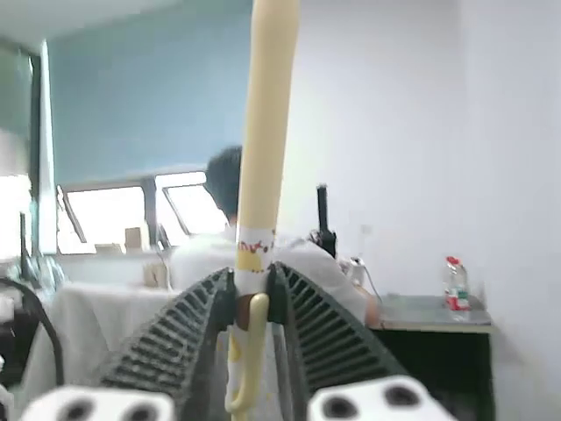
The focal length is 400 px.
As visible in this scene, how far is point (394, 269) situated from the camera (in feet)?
5.72

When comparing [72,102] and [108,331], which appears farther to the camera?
[72,102]

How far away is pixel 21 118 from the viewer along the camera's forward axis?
2663mm

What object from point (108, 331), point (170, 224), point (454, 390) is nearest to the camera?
point (108, 331)

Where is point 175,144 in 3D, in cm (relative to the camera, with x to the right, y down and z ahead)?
(-56.8, -36.6, 227.5)

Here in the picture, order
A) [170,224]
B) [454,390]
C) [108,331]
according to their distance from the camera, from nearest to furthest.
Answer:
[108,331]
[454,390]
[170,224]

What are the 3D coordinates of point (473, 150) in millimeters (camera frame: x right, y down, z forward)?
(795, -231, 1593)

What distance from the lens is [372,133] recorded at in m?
1.82

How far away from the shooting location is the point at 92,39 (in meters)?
2.60

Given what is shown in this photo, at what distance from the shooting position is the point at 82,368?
0.64 metres

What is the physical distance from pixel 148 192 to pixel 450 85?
66.19 inches

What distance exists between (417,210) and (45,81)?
2.60 metres

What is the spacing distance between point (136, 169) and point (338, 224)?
1284 mm

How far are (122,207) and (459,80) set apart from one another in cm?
194.4

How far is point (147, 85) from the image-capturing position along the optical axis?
7.823 feet

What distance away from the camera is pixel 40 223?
2.67 metres

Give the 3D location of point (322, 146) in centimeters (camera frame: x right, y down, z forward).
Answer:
(22.8, -30.0, 191.4)

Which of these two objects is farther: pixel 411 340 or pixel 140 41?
pixel 140 41

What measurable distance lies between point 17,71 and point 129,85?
2.954 ft

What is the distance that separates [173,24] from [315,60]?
3.118 ft

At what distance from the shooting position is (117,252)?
2.40 m

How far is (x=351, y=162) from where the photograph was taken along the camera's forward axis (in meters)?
1.85
